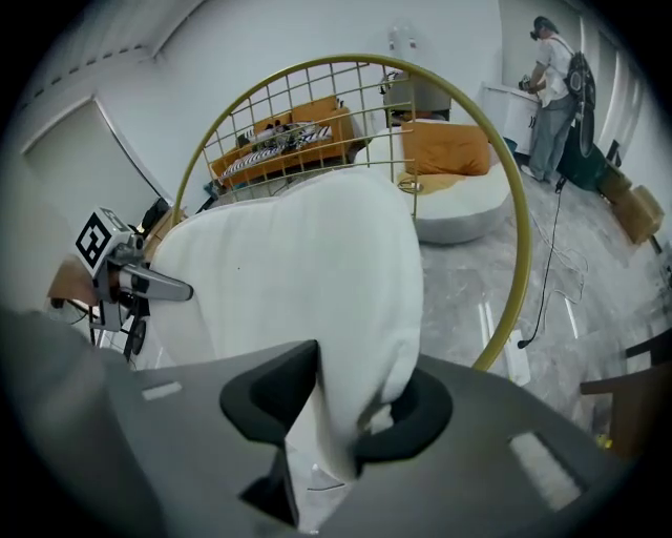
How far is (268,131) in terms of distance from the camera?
4.063 feet

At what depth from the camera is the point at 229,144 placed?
1795 mm

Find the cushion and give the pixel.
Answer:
(295, 273)

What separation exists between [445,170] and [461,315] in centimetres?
77.1

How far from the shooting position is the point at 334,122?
3.560 ft

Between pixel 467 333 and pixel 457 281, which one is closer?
pixel 467 333

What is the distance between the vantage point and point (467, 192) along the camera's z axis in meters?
0.598

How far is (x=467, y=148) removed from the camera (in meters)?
0.609

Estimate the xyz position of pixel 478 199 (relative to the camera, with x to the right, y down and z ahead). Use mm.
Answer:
(643, -308, 565)

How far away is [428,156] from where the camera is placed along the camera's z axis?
0.740m

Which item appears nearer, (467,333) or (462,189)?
(467,333)

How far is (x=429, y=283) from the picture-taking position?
2.179ft

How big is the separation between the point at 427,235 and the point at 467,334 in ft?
1.555

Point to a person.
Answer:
[551, 94]

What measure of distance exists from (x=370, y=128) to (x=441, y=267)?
5.996 ft

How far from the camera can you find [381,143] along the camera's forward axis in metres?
0.831

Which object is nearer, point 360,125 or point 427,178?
point 427,178

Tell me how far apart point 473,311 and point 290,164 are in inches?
74.39

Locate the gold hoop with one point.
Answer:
[522,219]

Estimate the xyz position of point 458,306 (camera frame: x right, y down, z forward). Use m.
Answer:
(0.508, 0.174, 0.577)
